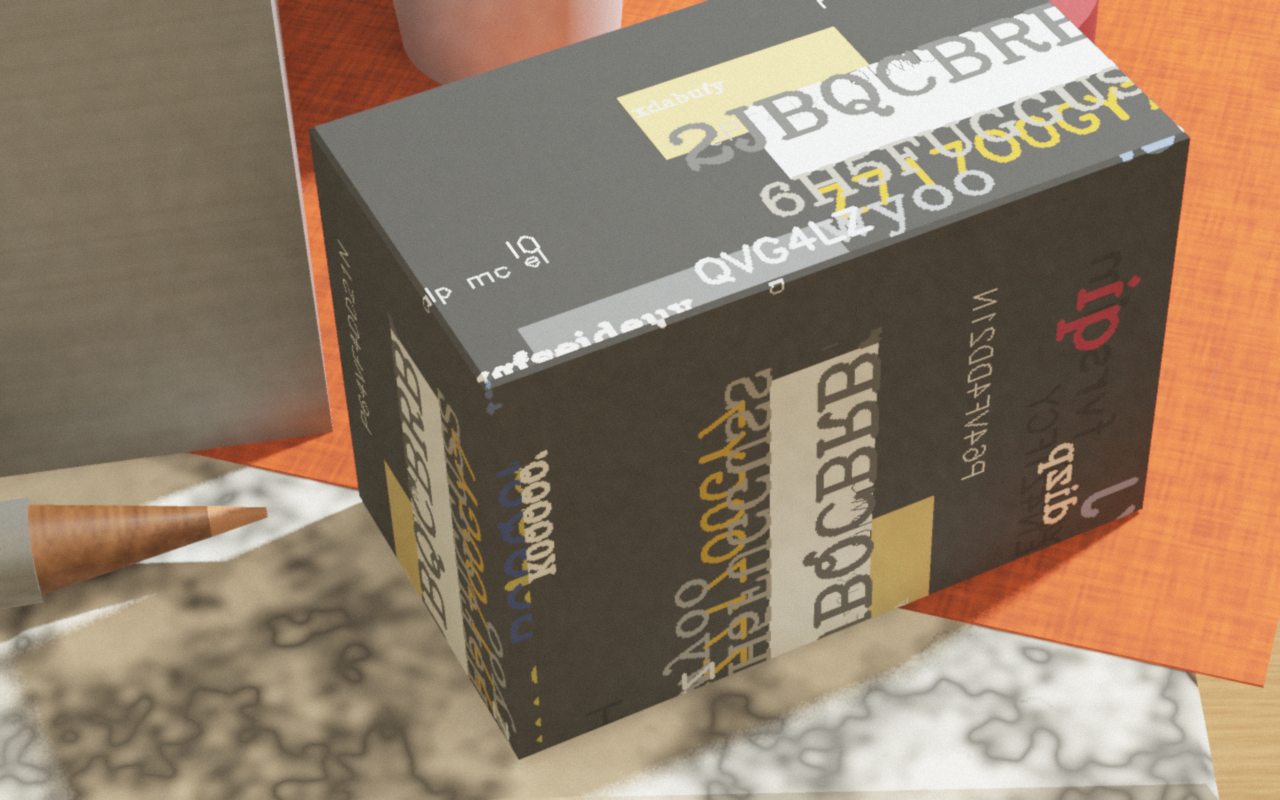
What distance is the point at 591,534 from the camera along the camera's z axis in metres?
0.443

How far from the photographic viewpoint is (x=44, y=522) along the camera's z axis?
490mm

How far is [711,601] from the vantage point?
1.531ft

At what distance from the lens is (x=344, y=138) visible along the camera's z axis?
0.453 m

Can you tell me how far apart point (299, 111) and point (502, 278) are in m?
0.179

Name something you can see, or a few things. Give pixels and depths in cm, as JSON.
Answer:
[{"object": "box", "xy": [744, 331], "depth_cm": 43.0}]

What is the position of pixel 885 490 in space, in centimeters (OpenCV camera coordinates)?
(4.0, 1.5, 46.9)

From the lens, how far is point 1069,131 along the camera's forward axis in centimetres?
44.9

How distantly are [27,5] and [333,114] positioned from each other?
0.145m

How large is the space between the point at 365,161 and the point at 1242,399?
0.174 m

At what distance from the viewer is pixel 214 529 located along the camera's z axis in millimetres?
498

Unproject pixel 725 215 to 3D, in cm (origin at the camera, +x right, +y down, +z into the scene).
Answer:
(1.3, -2.8, 43.7)

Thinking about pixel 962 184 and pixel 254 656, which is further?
pixel 254 656

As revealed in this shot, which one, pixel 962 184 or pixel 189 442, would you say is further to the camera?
pixel 189 442

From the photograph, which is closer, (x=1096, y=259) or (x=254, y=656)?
(x=1096, y=259)

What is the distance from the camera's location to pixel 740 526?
1.502 feet

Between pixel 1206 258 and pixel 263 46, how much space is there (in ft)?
0.632

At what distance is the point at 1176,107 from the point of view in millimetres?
588
